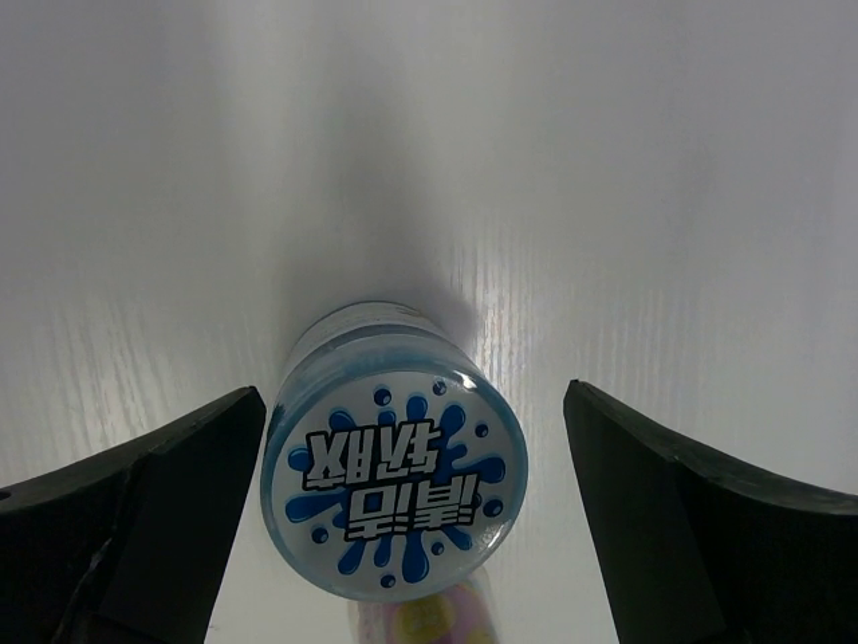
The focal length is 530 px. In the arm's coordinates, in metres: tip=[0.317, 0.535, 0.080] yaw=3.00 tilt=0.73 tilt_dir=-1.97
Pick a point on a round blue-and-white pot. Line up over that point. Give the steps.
Round blue-and-white pot: pixel (392, 463)
Going straight down, the gripper lands at: (412, 394)
Error right in the picture ≈ -0.010 m
Error up in the picture ≈ -0.007 m
Picture right, in the arm's axes = (cos(yaw), sin(yaw)) = (cos(3.00), sin(3.00)) = (-0.990, 0.141)
Picture up, in the arm's axes = (-sin(yaw), cos(yaw)) = (-0.141, -0.990)
Move = error right · picture right + error up · picture up = -0.010 · (-0.990, 0.141) + (-0.007) · (-0.141, -0.990) = (0.011, 0.006) m
New position = tip + move = (0.317, 0.535) + (0.011, 0.006) = (0.328, 0.541) m
Distance to move = √(0.011² + 0.006²) = 0.013 m
Lined up to begin with (within 0.02 m)? 0.013 < 0.02, so yes
